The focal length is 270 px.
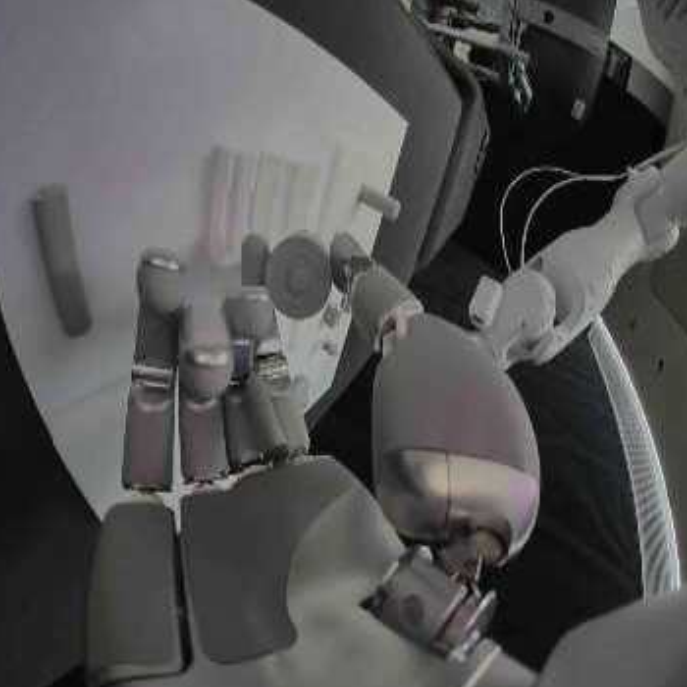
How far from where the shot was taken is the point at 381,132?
0.246 m

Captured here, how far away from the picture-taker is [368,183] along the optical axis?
0.266 meters

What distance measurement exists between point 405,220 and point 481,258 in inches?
92.56

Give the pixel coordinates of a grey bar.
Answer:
(59, 258)

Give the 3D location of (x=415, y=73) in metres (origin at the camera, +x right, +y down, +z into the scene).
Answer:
(0.098, -0.265, 0.255)

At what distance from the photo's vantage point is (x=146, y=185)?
0.295ft

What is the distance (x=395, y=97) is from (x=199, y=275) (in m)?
0.261

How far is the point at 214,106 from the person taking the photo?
0.098m

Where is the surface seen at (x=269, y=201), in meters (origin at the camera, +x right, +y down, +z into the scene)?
(-0.048, -0.075, 0.158)

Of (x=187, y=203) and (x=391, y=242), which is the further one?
(x=391, y=242)

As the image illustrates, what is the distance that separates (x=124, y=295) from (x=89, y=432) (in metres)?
0.078

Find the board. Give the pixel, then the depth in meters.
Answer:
(122, 73), 0.057 meters

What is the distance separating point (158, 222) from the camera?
4.08 inches

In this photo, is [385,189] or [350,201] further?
[385,189]

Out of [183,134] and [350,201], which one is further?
[350,201]

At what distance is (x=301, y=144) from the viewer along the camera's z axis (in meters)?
0.160

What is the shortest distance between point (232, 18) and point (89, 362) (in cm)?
16.1

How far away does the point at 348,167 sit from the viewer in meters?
0.220

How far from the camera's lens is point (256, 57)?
3.99 inches
